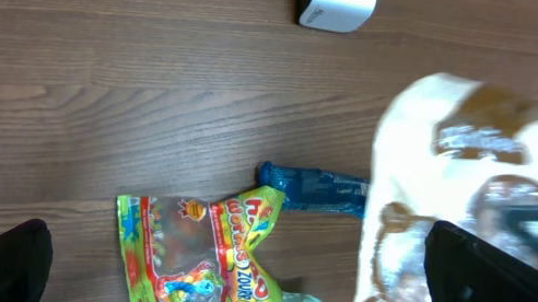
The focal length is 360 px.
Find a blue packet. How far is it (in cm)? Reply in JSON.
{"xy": [320, 190], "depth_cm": 42.1}
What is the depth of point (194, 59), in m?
0.44
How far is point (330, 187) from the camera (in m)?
0.42
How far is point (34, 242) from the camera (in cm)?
8.6
